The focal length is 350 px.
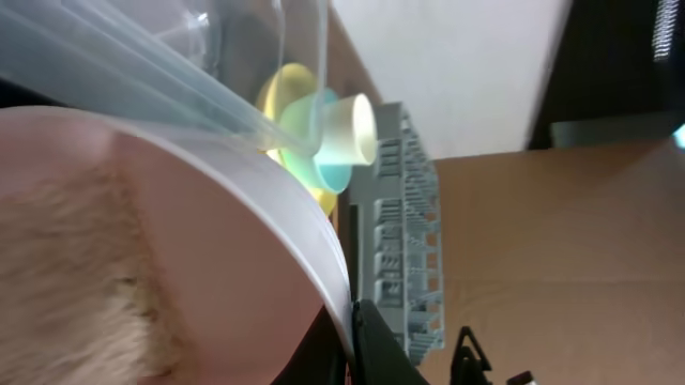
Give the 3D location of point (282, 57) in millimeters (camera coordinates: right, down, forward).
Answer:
(-47, -101, 258)

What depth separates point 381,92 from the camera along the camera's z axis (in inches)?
32.24

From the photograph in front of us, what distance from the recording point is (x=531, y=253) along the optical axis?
3.467ft

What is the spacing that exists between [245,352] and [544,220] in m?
1.136

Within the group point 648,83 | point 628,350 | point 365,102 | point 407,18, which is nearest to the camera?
point 365,102

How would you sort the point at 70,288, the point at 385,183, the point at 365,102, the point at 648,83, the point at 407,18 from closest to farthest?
the point at 70,288, the point at 365,102, the point at 385,183, the point at 407,18, the point at 648,83

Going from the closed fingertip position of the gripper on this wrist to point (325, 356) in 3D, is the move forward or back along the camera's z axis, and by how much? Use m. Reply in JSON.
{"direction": "back", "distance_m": 0.033}

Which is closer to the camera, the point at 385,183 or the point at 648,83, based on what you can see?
the point at 385,183

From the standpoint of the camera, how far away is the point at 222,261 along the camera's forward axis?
129 millimetres

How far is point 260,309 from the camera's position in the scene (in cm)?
13.2

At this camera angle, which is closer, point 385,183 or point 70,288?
point 70,288

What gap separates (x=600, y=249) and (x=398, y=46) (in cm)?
84.7

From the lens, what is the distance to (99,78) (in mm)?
137

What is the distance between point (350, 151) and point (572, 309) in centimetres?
97.7

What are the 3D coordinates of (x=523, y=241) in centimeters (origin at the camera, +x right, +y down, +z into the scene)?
(55.4, 15.0, 107.2)

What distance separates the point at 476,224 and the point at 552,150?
1.080 feet

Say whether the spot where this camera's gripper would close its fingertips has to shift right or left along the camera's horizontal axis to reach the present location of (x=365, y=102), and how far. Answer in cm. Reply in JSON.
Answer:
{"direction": "right", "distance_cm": 2.4}

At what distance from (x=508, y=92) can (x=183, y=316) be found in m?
0.855

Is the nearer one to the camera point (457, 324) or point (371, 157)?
point (371, 157)

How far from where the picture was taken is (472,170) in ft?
3.878

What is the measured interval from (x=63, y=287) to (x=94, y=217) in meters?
0.025

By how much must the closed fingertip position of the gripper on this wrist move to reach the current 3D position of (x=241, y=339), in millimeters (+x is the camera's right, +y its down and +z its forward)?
(-40, 24, 42)

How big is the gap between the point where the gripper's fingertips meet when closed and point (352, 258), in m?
0.431

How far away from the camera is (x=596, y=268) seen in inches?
38.97

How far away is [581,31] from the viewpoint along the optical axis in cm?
62.2

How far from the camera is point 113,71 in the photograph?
132 mm

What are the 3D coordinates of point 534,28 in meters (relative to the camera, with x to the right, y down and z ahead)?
(0.337, -0.293, 0.612)
